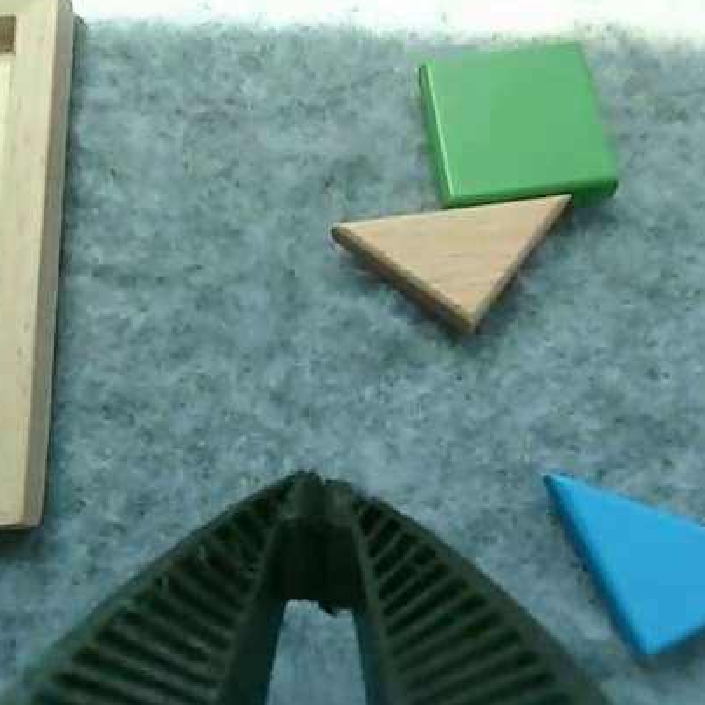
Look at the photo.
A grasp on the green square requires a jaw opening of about 35 millimetres.
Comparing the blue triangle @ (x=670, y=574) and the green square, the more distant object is the green square.
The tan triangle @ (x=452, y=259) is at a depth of 154 millimetres.
